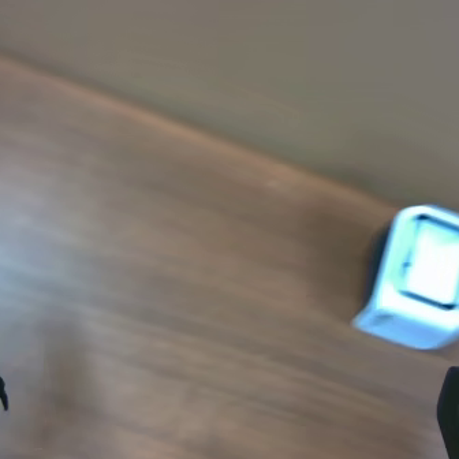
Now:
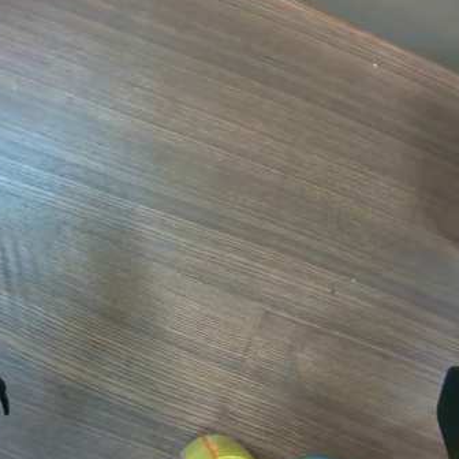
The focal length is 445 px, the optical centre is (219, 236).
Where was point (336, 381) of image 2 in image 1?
[252, 444]
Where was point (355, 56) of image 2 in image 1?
[256, 178]
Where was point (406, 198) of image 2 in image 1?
[302, 287]
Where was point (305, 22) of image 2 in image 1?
[216, 154]
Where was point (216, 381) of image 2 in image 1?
[150, 452]
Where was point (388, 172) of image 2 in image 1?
[286, 267]
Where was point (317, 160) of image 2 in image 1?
[229, 261]
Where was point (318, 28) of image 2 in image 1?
[227, 158]
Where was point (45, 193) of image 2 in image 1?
[6, 301]
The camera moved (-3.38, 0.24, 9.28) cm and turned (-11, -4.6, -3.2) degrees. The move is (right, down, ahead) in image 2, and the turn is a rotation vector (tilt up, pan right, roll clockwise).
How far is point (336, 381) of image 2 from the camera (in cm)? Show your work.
In image 1: (252, 444)
Lens distortion: small
With the camera's turn undone = (252, 444) rotated by (11, 4.6, 3.2) degrees = (276, 351)
Shift in x = 276 - 336 = -60 px
Pixels from centre = 276 - 219 = 57 px
Depth = (focal length · move right - pixels from centre · move ahead) / shift = (445 · (-3.38) - 57 · 9.28) / (-60) = (-1504.1 - 528.96) / (-60) = -2033.06 / (-60) = 33.9 cm
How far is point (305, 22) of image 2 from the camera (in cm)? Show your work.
In image 1: (216, 154)
Lens distortion: small
With the camera's turn undone = (216, 154) rotated by (11, 4.6, 3.2) degrees = (260, 62)
Shift in x = 260 - 305 = -45 px
Pixels from centre = 260 - 219 = 41 px
Depth = (focal length · move right - pixels from centre · move ahead) / shift = (445 · (-3.38) - 41 · 9.28) / (-45) = (-1504.1 - 380.48) / (-45) = -1884.58 / (-45) = 41.9 cm
